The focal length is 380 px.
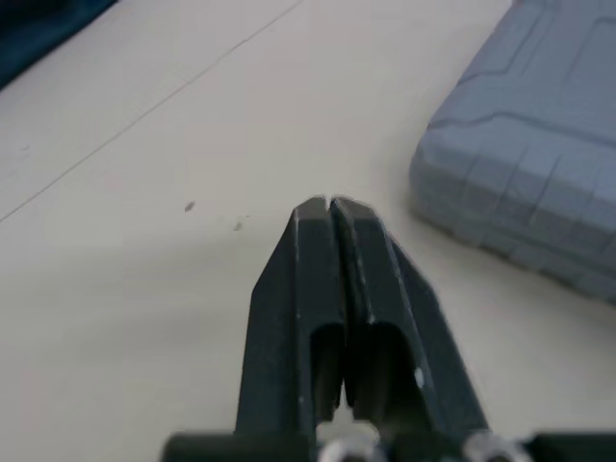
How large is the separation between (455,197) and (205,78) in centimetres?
22.8

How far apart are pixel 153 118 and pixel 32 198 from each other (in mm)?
97

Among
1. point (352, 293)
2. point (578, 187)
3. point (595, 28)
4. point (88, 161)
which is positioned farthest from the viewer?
point (88, 161)

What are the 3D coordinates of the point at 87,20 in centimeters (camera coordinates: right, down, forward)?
(-20.3, -19.2, 34.1)

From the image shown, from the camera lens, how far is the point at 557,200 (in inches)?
4.73

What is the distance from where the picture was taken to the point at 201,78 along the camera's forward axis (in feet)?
0.960

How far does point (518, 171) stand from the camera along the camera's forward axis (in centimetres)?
12.5

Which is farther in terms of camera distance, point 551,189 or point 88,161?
point 88,161

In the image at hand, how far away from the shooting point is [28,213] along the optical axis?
241 mm

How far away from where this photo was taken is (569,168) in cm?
12.2

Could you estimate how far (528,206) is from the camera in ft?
0.410

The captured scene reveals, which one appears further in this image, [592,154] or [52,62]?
[52,62]

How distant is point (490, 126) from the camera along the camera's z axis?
13.8 centimetres

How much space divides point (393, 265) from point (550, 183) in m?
0.087

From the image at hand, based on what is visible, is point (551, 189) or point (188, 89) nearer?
point (551, 189)

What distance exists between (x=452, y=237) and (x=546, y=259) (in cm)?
3.6

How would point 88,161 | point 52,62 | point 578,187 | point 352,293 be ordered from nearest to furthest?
point 352,293, point 578,187, point 88,161, point 52,62

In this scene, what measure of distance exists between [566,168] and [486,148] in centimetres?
2.5

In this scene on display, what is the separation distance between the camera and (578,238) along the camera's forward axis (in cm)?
12.2

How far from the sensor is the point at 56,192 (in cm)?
24.9

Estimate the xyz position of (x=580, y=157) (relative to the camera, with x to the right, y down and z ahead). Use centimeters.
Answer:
(9.0, -2.5, 12.4)

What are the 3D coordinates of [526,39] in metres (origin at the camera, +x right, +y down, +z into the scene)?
(0.097, -0.085, 0.166)

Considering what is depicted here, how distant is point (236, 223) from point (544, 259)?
0.458 feet
